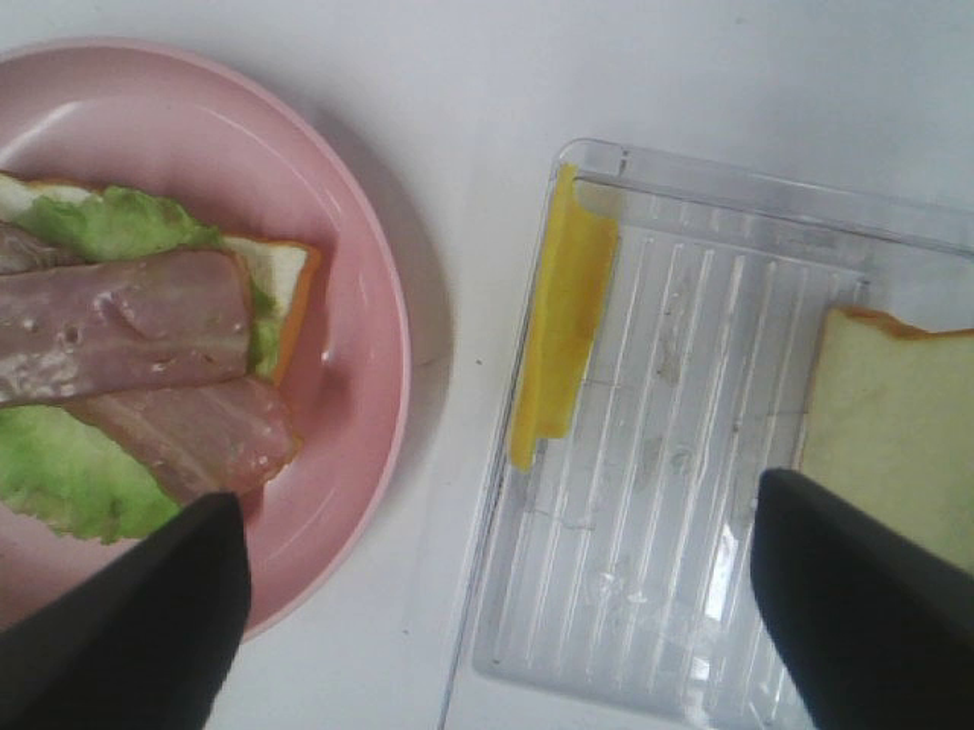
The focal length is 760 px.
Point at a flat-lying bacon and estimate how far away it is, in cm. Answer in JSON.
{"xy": [160, 320], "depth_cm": 24.3}
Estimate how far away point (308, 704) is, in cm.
28.1
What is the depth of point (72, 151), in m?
0.27
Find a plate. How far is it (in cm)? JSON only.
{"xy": [160, 120], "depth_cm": 26.6}
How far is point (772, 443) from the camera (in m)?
0.27
